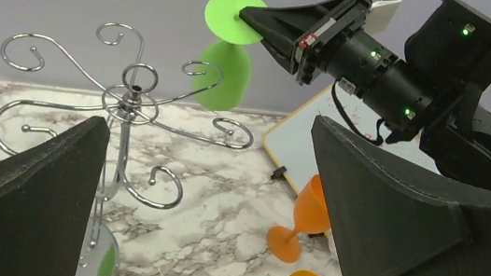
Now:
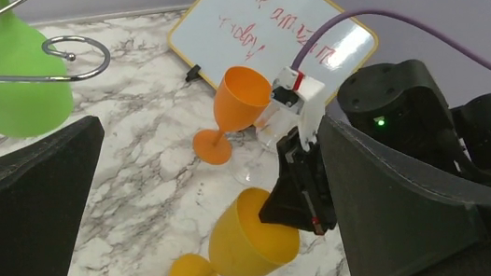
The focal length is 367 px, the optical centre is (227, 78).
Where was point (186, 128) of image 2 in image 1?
[263, 219]
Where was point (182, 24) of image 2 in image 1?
[277, 129]
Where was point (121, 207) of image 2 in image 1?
[198, 271]
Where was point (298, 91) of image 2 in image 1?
hidden
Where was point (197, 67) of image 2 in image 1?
[283, 168]
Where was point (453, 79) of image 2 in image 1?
out of view
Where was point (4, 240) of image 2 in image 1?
on the gripper
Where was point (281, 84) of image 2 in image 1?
hidden
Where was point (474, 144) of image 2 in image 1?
moved
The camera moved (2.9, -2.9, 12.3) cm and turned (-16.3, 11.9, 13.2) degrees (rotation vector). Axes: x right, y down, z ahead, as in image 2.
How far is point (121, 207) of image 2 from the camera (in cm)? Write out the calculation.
Same point in image 1: (198, 271)
Lens distortion: small
Corrected for the turn = (198, 271) rotated by (16.3, -11.9, -13.2) degrees = (157, 166)
Shift in y = 166 − 207 = -41 px
Pixels from centre = 166 − 78 = 88 px
Depth = (focal length × move down − pixels from centre × move ahead) / shift = (367 × (-2.9) − 88 × 12.3) / (-41) = (-1064.3 − 1082.4) / (-41) = -2146.7 / (-41) = 52.4 cm
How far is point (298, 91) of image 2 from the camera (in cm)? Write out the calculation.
Same point in image 1: hidden, so can't triangulate
Depth ≈ 35.0 cm
